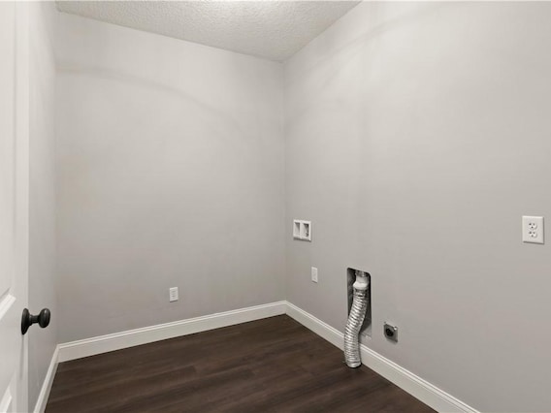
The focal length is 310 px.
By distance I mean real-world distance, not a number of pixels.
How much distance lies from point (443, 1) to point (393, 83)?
1.61 feet

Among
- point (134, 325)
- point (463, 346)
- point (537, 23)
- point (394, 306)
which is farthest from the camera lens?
point (134, 325)

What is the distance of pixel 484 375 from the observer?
1.66m

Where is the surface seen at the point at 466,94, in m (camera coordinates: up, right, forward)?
(0.61, 1.03, 1.71)

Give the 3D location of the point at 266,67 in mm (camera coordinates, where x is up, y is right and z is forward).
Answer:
(1472, -103, 3239)

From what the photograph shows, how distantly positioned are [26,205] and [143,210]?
1877 millimetres

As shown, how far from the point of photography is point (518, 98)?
1.50m

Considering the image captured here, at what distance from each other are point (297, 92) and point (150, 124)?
1464mm

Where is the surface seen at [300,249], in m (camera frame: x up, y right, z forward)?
(-0.44, 0.25, 3.13)

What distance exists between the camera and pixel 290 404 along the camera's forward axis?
74.4 inches

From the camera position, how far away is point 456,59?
1.74 meters

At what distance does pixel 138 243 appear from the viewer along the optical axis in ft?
8.60

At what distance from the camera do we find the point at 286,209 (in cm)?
332

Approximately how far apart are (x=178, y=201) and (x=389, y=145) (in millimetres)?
1837

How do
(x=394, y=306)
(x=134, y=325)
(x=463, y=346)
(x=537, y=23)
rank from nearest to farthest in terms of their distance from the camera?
(x=537, y=23), (x=463, y=346), (x=394, y=306), (x=134, y=325)

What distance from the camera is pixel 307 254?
9.92ft

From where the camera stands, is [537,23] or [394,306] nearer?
[537,23]

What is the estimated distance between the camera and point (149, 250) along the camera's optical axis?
105 inches

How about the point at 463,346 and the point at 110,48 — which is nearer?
the point at 463,346

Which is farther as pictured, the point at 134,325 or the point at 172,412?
the point at 134,325

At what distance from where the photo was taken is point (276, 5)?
7.74ft

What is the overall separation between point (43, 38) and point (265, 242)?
2397 millimetres

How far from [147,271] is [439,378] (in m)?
2.29
